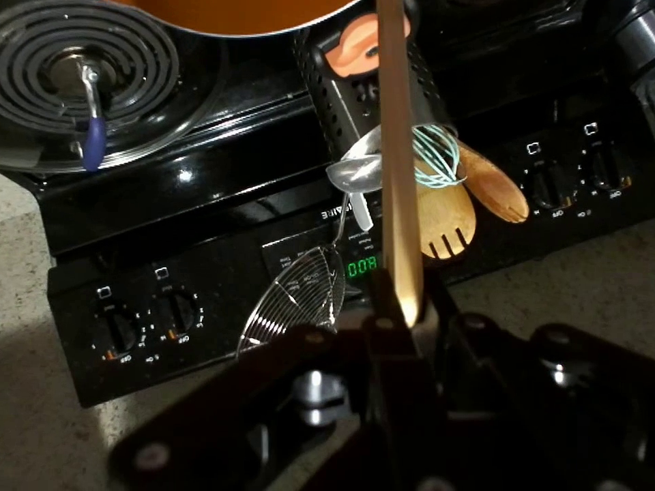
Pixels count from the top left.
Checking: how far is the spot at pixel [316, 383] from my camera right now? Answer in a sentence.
In this image, the depth of the spot at pixel [316, 383] is roughly 0.118 metres.
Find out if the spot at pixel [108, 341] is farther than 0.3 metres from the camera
yep
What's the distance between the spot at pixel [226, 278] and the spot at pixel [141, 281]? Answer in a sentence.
The direct distance between the spot at pixel [226, 278] and the spot at pixel [141, 281] works out to 0.101 metres.
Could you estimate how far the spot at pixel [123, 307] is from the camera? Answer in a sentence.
The spot at pixel [123, 307] appears at a camera distance of 0.578 metres.
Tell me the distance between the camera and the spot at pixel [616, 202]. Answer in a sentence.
The range from the camera to the spot at pixel [616, 202] is 0.608 metres.
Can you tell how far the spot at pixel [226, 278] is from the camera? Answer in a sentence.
The distance between the lens and the spot at pixel [226, 278] is 0.589 metres.
